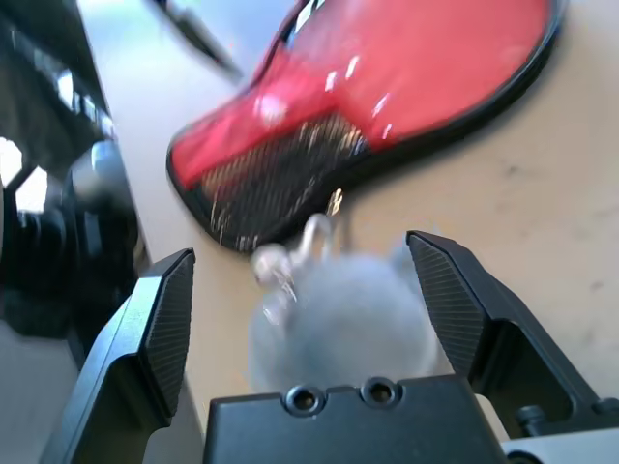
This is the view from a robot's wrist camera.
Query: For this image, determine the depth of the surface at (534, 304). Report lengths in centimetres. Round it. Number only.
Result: 20
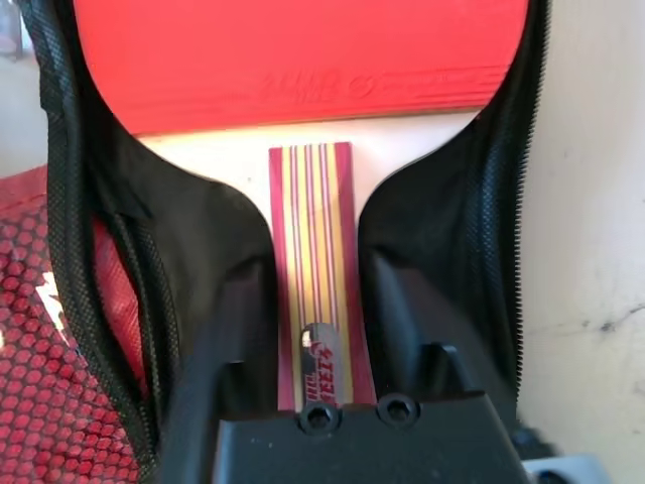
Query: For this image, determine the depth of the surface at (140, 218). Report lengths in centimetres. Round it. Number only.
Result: 14
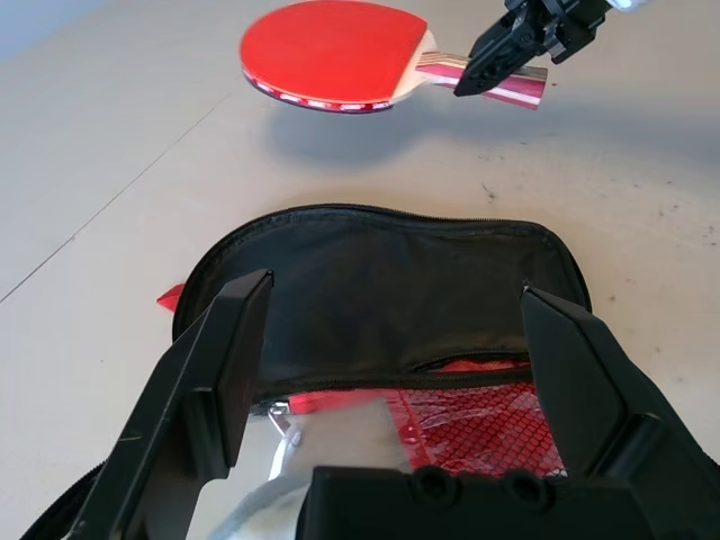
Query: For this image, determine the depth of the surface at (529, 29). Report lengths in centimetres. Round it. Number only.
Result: 30
